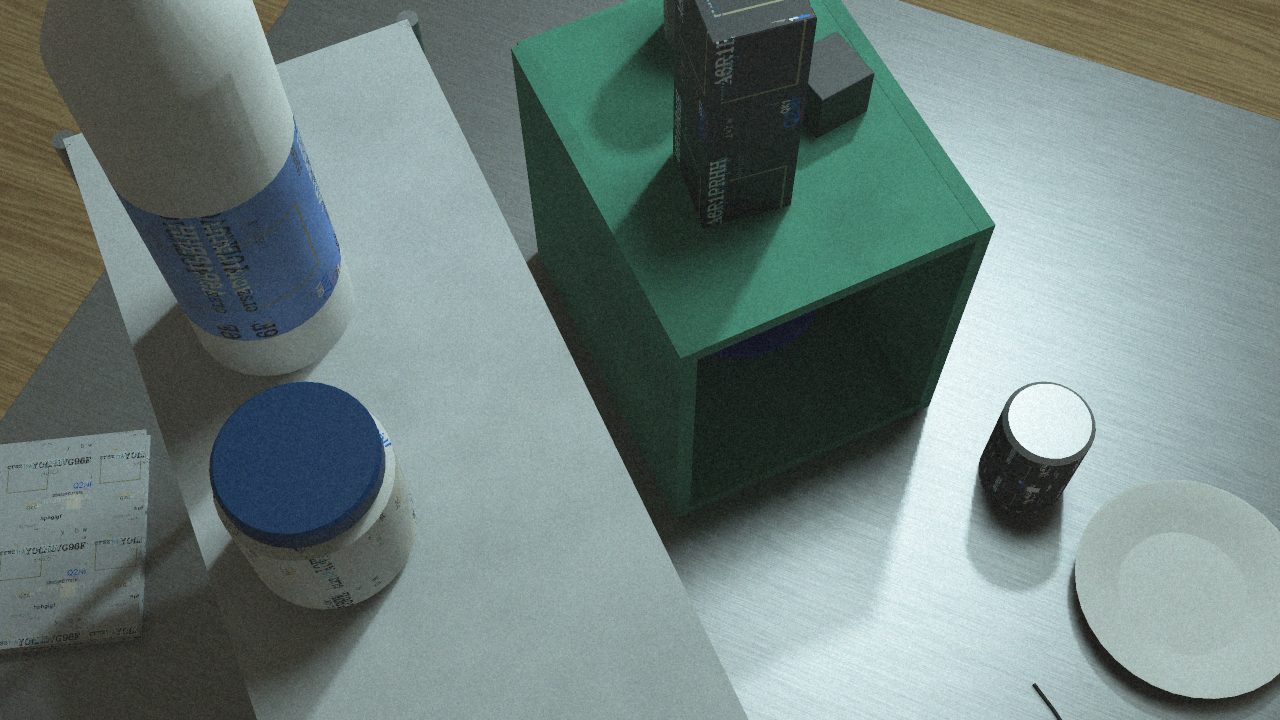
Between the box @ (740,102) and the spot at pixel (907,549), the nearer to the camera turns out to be the box @ (740,102).
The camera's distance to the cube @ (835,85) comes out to 107.2 cm.
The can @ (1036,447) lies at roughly 119.2 cm from the camera.
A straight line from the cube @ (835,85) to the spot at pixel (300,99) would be 38.6 cm long.
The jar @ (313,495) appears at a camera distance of 67.4 cm.
